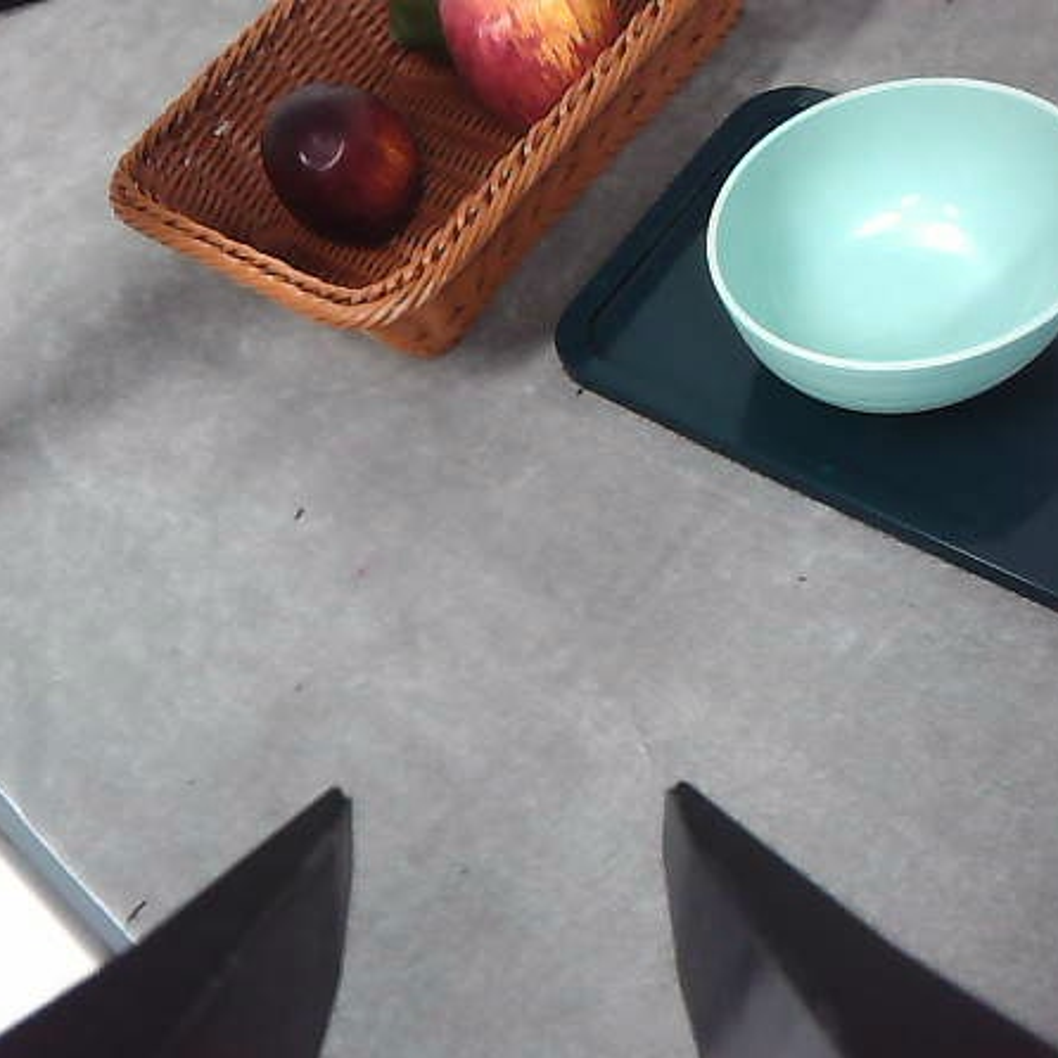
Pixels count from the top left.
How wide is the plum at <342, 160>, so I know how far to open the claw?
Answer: That'd be about 2.8 inches.
